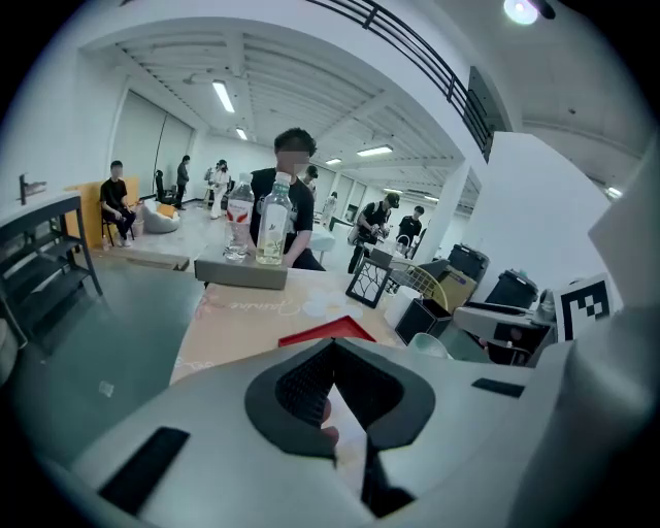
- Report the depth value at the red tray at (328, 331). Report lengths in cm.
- 33.7 centimeters
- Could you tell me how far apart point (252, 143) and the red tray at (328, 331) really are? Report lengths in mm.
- 5971 millimeters
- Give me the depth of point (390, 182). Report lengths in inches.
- 198.0 inches
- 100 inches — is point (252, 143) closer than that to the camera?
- No
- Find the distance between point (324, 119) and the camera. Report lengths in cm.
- 249.4 centimeters
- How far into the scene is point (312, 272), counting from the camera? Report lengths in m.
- 0.583 meters
